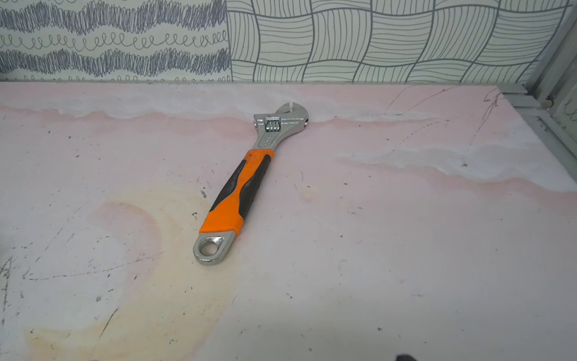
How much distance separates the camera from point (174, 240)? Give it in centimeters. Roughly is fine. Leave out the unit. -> 22
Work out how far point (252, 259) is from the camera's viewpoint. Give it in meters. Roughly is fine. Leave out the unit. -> 0.21
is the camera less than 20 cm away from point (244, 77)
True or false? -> False.
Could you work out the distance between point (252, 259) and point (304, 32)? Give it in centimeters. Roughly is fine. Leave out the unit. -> 29
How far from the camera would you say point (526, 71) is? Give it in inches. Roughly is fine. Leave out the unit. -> 17
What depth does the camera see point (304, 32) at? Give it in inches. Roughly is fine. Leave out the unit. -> 15
